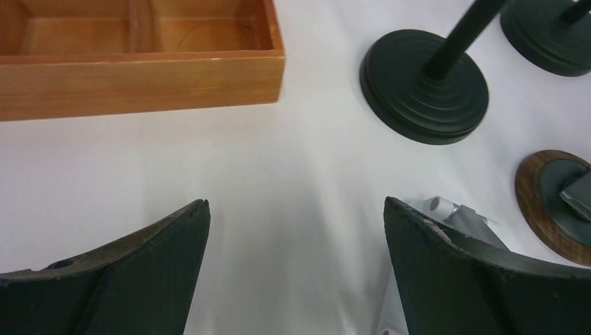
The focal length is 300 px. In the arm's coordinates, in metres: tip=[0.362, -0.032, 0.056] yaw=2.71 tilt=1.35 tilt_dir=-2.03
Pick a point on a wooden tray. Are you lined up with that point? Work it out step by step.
Wooden tray: pixel (101, 56)
Going straight down, the gripper lands at: (288, 230)
Gap right in the picture ≈ -0.110 m
Gap up in the picture ≈ 0.080 m
Picture right, in the arm's axes = (cos(yaw), sin(yaw)) = (cos(2.71), sin(2.71)) = (-0.908, 0.418)
Picture up, in the arm's axes = (-sin(yaw), cos(yaw)) = (-0.418, -0.908)
Move = gap right × picture right + gap up × picture up = -0.110 × (-0.908, 0.418) + 0.080 × (-0.418, -0.908) = (0.066, -0.119) m
Goal = tip + move = (0.362, -0.032) + (0.066, -0.119) = (0.428, -0.151) m
Length of the move = √(0.066² + (-0.119)²) = 0.136 m
Lined up (within 0.02 m)? 0.136 ≥ 0.02, so no
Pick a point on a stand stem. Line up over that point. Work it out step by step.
Stand stem: pixel (481, 14)
Going straight down, the gripper lands at: (288, 230)
Gap right in the picture ≈ 0.115 m
Gap up in the picture ≈ 0.121 m
Picture right, in the arm's axes = (cos(yaw), sin(yaw)) = (cos(2.71), sin(2.71)) = (-0.908, 0.418)
Picture up, in the arm's axes = (-sin(yaw), cos(yaw)) = (-0.418, -0.908)
Move = gap right × picture right + gap up × picture up = 0.115 × (-0.908, 0.418) + 0.121 × (-0.418, -0.908) = (-0.155, -0.062) m
Goal = tip + move = (0.362, -0.032) + (-0.155, -0.062) = (0.207, -0.094) m
Length of the move = √((-0.155)² + (-0.062)²) = 0.167 m
Lined up before the move (within 0.02 m)? 0.167 ≥ 0.02, so no
